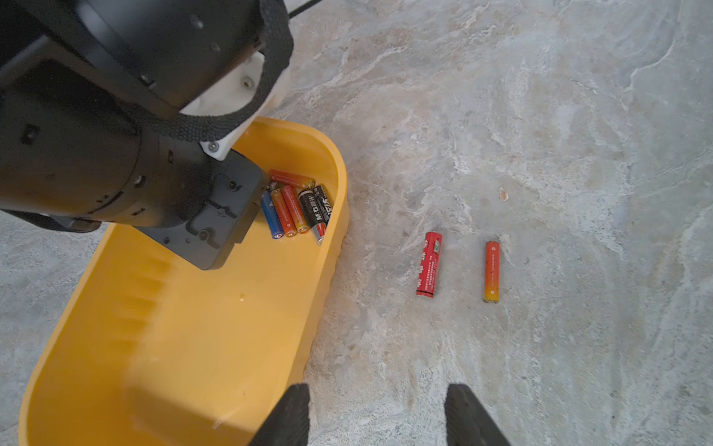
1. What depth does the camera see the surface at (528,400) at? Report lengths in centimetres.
21.3
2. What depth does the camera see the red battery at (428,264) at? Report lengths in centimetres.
24.4
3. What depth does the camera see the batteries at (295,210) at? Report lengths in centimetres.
28.3
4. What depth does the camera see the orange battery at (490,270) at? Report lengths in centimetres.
23.6
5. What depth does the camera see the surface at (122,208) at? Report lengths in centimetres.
15.9
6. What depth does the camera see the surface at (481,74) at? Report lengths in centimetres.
30.3
